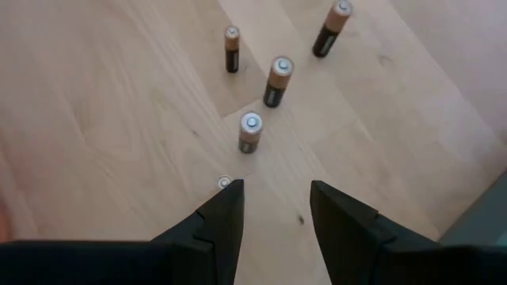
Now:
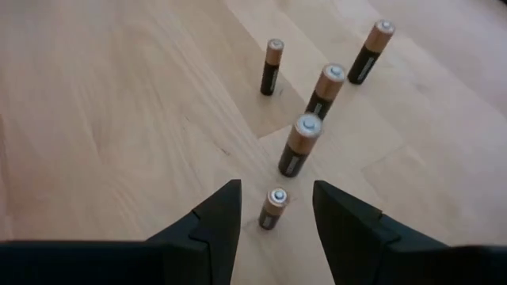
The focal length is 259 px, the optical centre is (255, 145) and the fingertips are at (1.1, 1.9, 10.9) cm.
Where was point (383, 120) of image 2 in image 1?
[340, 95]
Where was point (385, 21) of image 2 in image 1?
[343, 1]
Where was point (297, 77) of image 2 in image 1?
[262, 50]
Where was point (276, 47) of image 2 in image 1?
[232, 36]
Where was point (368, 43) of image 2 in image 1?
[328, 23]
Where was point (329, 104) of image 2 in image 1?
[283, 91]
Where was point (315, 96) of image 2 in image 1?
[269, 86]
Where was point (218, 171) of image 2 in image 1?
[186, 150]
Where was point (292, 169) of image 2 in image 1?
[247, 149]
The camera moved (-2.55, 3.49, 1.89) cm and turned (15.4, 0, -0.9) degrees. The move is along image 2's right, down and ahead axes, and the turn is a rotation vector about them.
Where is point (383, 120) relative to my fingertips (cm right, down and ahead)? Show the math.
Match in image 1: (340, 95)
Lens distortion: small
Without the rotation = (340, 95) rotated by (-15.4, 0, 0.9) degrees = (339, 167)
Parallax in y = 167 - 120 = 47 px
Pixels from centre = 167 - 145 = 22 px
Depth = (focal length * move down - pixels from centre * move ahead) / parallax = (259 * 3.49 - 22 * 1.89) / 47 = (903.91 - 41.58) / 47 = 862.33 / 47 = 18.3 cm
Right of the camera = (x - centre x) * depth / focal length = (383 - 255) * 18.3 / 259 = 9.0 cm
Down from the camera = (y - centre y) * depth / focal length = (120 - 145) * 18.3 / 259 = -1.8 cm
From the fingertips = (right, down, depth) - fingertips = (9.0, -1.8, 18.3) - (1.1, 1.9, 10.9) = (7.9, -3.7, 7.4) cm
Would the fingertips close on that exact spot? no
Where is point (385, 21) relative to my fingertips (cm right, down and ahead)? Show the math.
Match in image 1: (343, 1)
Lens distortion: small
Without the rotation = (343, 1) rotated by (-15.4, 0, 0.9) degrees = (336, 83)
Parallax in y = 83 - 21 = 62 px
Pixels from centre = 83 - 145 = -62 px
Depth = (focal length * move down - pixels from centre * move ahead) / parallax = (259 * 3.49 - (-62) * 1.89) / 62 = (903.91 - (-117.18)) / 62 = 1021.09 / 62 = 16.5 cm
Right of the camera = (x - centre x) * depth / focal length = (385 - 255) * 16.5 / 259 = 8.3 cm
Down from the camera = (y - centre y) * depth / focal length = (21 - 145) * 16.5 / 259 = -7.9 cm
From the fingertips = (right, down, depth) - fingertips = (8.3, -7.9, 16.5) - (1.1, 1.9, 10.9) = (7.2, -9.8, 5.6) cm
Would the fingertips close on that exact spot? no
